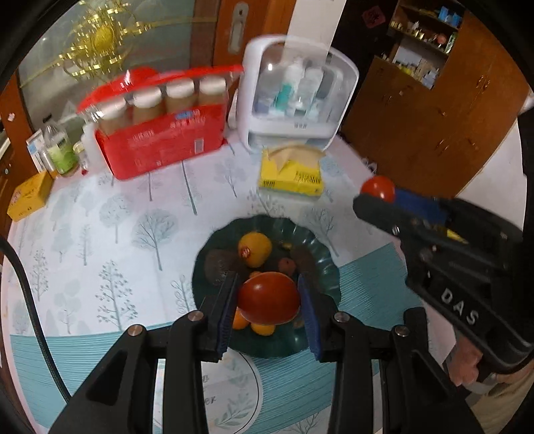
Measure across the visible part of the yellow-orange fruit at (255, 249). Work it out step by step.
Physical size ≈ 5.1 cm
Opposite edges: (240, 238), (267, 259)
Size in pixels = √((267 − 240)² + (259 − 238)²) = 34 px
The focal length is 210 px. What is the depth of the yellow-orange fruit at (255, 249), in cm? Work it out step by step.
Depth = focal length × physical size ÷ size in pixels = 210 × 5.1 ÷ 34 = 31.5 cm
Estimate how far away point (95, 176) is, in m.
0.365
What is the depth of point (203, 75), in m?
0.294
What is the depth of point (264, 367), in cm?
25.0
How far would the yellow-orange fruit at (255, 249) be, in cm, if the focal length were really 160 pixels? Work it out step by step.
Depth = focal length × physical size ÷ size in pixels = 160 × 5.1 ÷ 34 = 24.0 cm
